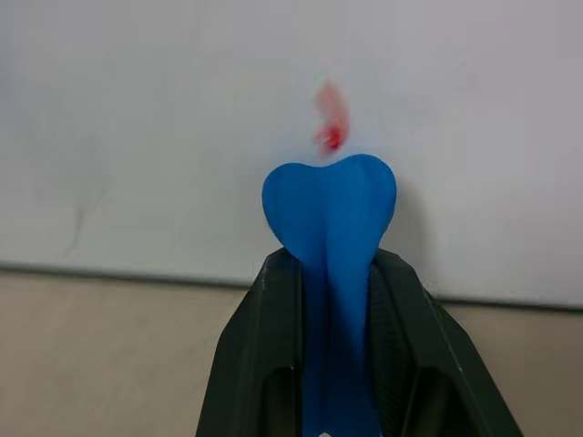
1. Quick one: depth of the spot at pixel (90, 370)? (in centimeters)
13.2
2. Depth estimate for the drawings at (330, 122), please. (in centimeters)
10.3
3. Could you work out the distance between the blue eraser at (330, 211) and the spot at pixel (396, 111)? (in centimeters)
3.7
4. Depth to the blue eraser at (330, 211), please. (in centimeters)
8.8
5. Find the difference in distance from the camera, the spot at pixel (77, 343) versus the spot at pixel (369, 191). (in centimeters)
4.9
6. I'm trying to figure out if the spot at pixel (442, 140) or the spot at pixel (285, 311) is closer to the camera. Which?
spot at pixel (285, 311)
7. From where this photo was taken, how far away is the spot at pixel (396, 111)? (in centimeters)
10.0
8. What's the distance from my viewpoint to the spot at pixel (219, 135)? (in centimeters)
10.6
